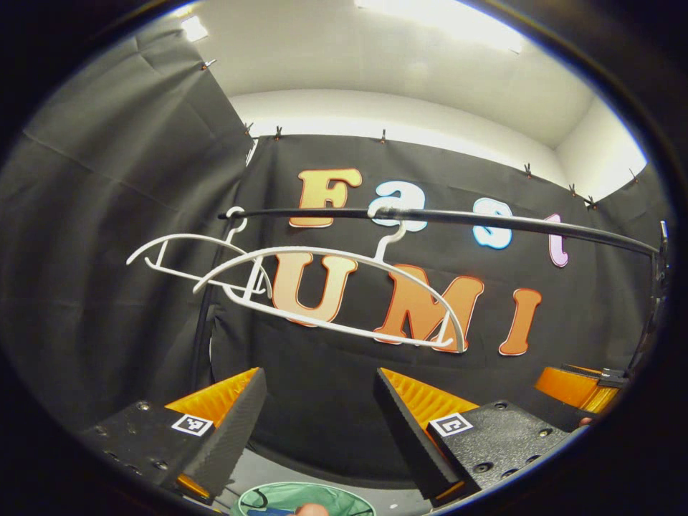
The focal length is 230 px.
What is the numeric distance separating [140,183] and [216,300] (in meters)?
0.547

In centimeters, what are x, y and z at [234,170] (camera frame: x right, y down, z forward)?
(-48.4, -45.6, 88.0)

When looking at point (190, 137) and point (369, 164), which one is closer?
point (190, 137)

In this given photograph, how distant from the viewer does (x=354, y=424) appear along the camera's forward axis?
0.581m

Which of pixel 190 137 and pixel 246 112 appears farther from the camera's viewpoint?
pixel 246 112

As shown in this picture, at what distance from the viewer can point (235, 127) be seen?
0.826 m

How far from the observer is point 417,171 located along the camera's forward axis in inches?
31.98

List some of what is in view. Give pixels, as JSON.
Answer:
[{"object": "green laundry hamper", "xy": [338, 497]}, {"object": "black clothes rail", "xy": [440, 216]}]

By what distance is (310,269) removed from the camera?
73.1cm

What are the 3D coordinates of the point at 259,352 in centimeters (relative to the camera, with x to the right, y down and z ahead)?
(-29.6, 38.3, 71.2)

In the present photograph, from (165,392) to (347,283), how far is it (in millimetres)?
799

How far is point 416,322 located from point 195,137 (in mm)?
1062

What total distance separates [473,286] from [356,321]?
15.85 inches

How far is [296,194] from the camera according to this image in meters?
0.827

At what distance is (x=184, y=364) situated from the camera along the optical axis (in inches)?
22.90

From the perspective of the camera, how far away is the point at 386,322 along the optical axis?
2.170ft

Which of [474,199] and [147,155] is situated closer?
[147,155]

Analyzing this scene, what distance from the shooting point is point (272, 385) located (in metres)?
0.670
